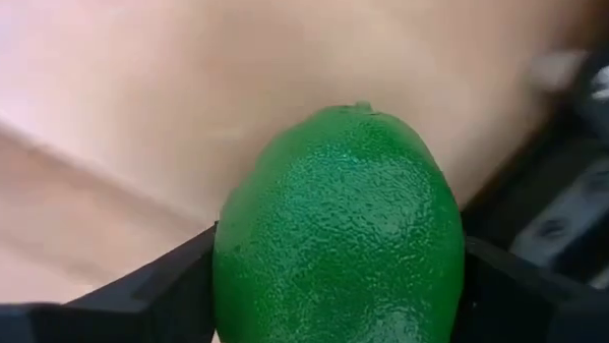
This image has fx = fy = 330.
What distance separates point (x=109, y=162) from the camera? -> 105 mm.
What distance separates point (x=415, y=178) from the camera? -> 72 mm.
What distance separates point (x=19, y=214) from the camera? -> 108 mm.
What distance separates point (x=360, y=321) from the camera? -> 68 mm.
What distance separates point (x=361, y=18) from the camera? -> 98 mm.
What distance separates point (x=122, y=39) from the camera? -> 92 mm.
What distance is point (x=583, y=64) from the camera at? -> 94 mm.
